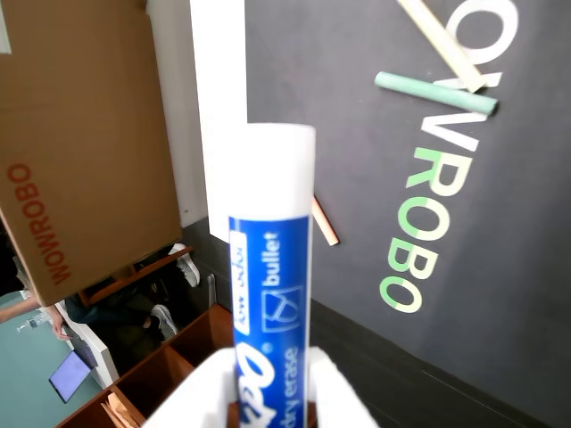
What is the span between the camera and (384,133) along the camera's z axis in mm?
250

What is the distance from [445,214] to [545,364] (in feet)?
0.468

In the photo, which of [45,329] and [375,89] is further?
[45,329]

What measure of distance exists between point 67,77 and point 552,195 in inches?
17.86

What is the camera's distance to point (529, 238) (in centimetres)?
21.6

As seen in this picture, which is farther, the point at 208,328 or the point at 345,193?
the point at 208,328

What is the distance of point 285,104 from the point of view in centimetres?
29.6

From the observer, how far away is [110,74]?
1.210ft

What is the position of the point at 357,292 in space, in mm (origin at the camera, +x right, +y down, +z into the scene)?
(78, 79, 330)

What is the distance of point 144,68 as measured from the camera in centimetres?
39.9

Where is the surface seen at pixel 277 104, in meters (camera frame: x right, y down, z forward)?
(-0.006, -0.110, 0.301)

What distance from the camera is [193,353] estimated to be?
171.1 cm

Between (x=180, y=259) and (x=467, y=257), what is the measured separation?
69.91 inches

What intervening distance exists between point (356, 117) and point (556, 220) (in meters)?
0.158

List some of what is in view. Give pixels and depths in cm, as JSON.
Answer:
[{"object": "marker", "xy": [271, 267], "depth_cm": 8.7}]

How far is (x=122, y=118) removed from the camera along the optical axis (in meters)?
0.398

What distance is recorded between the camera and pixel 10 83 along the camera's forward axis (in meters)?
0.297

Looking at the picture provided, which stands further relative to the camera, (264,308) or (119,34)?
(119,34)
